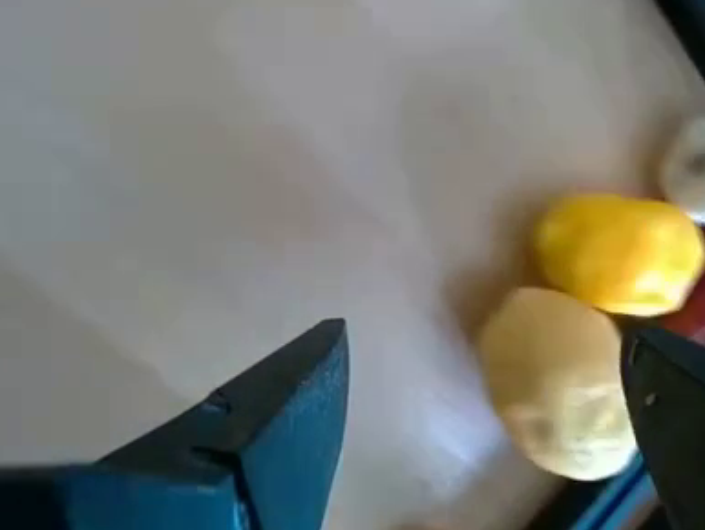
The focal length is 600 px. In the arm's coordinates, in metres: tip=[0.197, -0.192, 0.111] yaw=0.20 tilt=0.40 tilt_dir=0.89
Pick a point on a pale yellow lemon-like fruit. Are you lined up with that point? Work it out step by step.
Pale yellow lemon-like fruit: pixel (550, 340)
Going straight down, the gripper lands at: (356, 263)
Error right in the picture ≈ 0.061 m
Error up in the picture ≈ -0.025 m
Picture right, in the arm's axes = (cos(yaw), sin(yaw)) = (cos(0.20), sin(0.20)) = (0.980, 0.199)
Picture up, in the arm's axes = (-sin(yaw), cos(yaw)) = (-0.199, 0.980)
Move = error right × picture right + error up × picture up = 0.061 × (0.980, 0.199) + (-0.025) × (-0.199, 0.980) = (0.065, -0.012) m
Goal = tip + move = (0.197, -0.192) + (0.065, -0.012) = (0.262, -0.204) m
Length of the move = √(0.065² + (-0.012)²) = 0.066 m
Lined up (within 0.02 m)? 0.066 ≥ 0.02, so no
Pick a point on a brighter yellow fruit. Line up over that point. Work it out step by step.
Brighter yellow fruit: pixel (620, 245)
Going straight down, the gripper lands at: (356, 263)
Error right in the picture ≈ 0.089 m
Error up in the picture ≈ 0.008 m
Picture right, in the arm's axes = (cos(yaw), sin(yaw)) = (cos(0.20), sin(0.20)) = (0.980, 0.199)
Picture up, in the arm's axes = (-sin(yaw), cos(yaw)) = (-0.199, 0.980)
Move = error right × picture right + error up × picture up = 0.089 × (0.980, 0.199) + 0.008 × (-0.199, 0.980) = (0.086, 0.026) m
Goal = tip + move = (0.197, -0.192) + (0.086, 0.026) = (0.283, -0.166) m
Length of the move = √(0.086² + 0.026²) = 0.090 m
Lined up before moving (within 0.02 m)? 0.090 ≥ 0.02, so no
